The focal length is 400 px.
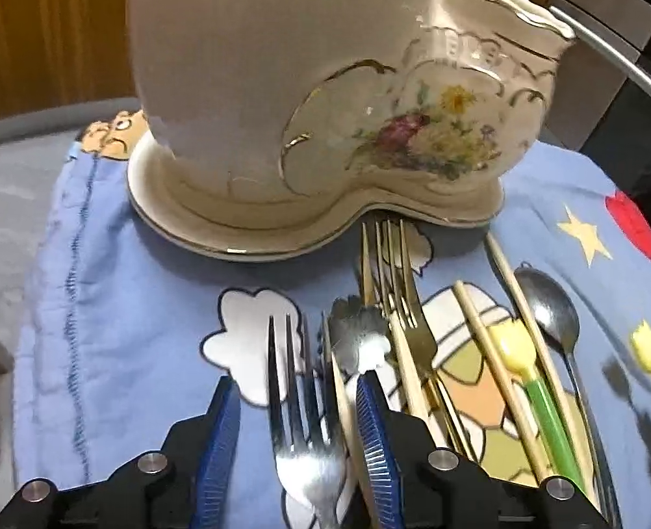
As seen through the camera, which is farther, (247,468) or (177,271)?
(177,271)

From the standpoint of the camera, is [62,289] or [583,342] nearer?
[62,289]

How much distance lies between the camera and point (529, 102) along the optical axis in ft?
0.41

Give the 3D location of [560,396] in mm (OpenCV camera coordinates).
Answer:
(107, 57, 151)

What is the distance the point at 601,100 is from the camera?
45.2 cm

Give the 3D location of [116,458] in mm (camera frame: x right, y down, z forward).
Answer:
(-63, 58, 99)

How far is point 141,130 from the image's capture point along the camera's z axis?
18.2 centimetres

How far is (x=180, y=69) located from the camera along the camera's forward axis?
8.9cm

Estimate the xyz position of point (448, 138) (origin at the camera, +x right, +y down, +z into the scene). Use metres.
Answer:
(0.045, -0.046, 0.137)

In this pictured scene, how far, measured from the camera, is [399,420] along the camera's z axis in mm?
93

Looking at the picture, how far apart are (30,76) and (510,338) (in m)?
1.11

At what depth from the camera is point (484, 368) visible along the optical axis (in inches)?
6.14

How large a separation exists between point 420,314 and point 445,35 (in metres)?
0.11

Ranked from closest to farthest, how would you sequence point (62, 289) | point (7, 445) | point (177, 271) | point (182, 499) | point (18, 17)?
point (182, 499) < point (62, 289) < point (177, 271) < point (7, 445) < point (18, 17)

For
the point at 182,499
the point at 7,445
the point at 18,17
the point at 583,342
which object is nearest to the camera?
the point at 182,499

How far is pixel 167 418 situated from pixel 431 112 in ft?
0.44

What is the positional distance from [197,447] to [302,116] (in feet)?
0.28

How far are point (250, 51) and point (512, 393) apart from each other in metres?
0.15

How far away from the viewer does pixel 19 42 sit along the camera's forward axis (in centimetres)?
63.3

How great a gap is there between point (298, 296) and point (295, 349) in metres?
0.02

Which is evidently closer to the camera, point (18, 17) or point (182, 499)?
point (182, 499)

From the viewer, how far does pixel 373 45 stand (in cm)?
8.9

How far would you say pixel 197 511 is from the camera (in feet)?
0.21
